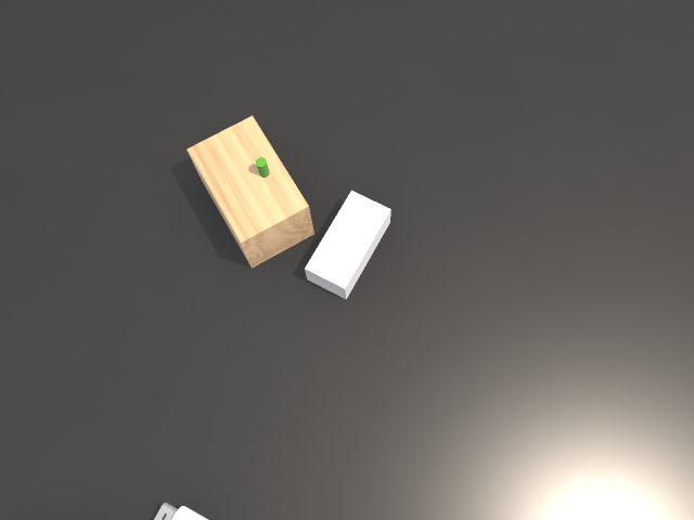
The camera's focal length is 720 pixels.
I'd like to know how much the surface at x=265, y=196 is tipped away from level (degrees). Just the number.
0
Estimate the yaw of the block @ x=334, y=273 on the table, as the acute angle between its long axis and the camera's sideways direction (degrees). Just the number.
61
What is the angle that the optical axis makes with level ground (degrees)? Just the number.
69
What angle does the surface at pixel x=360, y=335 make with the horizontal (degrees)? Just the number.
0
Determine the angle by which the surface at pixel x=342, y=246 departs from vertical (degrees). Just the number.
90
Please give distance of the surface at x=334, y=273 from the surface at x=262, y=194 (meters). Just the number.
0.06
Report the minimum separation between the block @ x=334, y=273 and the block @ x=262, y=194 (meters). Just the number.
0.01
